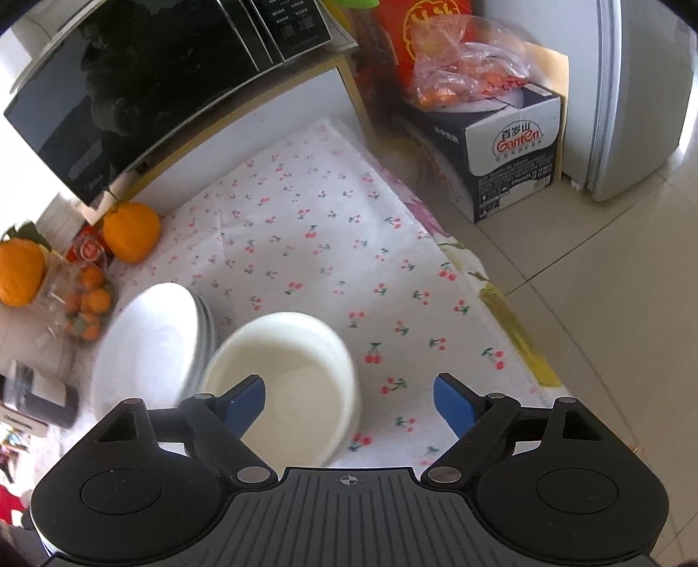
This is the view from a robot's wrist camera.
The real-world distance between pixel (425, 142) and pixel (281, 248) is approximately 45.7 cm.
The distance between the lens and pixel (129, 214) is 38.6 cm.
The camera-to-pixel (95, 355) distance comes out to 36.5 cm.
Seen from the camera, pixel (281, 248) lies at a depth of 33.5 cm.
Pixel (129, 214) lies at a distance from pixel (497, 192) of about 66.6 cm.
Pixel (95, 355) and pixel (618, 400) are 83.0 cm apart.
